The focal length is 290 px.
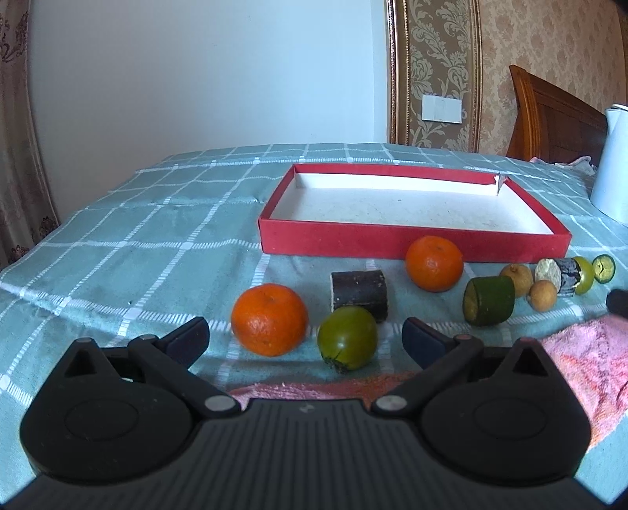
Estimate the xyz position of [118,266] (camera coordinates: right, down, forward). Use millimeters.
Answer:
(-187, 18, 250)

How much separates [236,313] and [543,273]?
24.2 cm

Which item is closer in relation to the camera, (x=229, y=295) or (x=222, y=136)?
(x=229, y=295)

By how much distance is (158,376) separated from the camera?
70 millimetres

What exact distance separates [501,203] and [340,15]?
0.795 m

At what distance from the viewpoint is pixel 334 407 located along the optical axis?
59 mm

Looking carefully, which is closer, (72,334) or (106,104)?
(72,334)

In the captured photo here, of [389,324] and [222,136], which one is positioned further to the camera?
[222,136]

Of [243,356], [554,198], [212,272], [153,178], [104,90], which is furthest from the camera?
[104,90]

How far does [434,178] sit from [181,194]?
1.210 feet

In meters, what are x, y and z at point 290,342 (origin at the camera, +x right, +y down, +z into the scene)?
(-0.008, 0.050, 0.150)

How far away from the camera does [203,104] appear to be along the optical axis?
0.793 meters

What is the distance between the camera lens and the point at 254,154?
0.627 m

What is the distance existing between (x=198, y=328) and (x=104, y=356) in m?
0.052

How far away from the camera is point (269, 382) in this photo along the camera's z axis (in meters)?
0.146

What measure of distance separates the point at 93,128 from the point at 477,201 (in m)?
1.082

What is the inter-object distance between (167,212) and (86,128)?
76.4cm

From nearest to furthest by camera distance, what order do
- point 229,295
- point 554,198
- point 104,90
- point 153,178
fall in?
point 229,295 < point 554,198 < point 153,178 < point 104,90

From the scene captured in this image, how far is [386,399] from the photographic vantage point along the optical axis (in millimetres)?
62

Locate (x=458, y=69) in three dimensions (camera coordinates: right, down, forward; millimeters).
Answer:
(531, -625, 778)

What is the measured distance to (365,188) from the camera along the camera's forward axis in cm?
39.0

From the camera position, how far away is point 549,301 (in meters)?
0.161

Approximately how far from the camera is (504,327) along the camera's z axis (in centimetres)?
16.3
